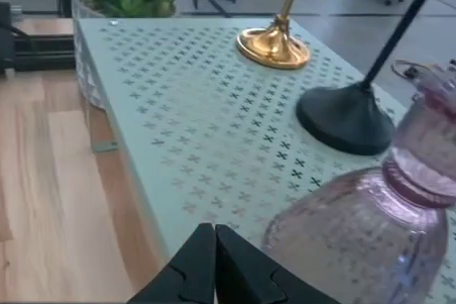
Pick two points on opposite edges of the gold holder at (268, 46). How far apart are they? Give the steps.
True size ≈ 4.5 cm
Opposite edges: (269, 27), (298, 68)
Size in the image = √((298 - 269)² + (68 - 27)²) = 50 px
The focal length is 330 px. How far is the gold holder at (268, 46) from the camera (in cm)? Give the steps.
Distance from the camera = focal length · true size / size in the image = 330 · 4.5 / 50 = 29.7 cm
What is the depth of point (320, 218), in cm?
12.2
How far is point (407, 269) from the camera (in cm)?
10.7
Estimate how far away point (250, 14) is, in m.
3.021
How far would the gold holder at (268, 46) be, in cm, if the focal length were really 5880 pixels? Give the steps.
Distance from the camera = focal length · true size / size in the image = 5880 · 4.5 / 50 = 529.2 cm
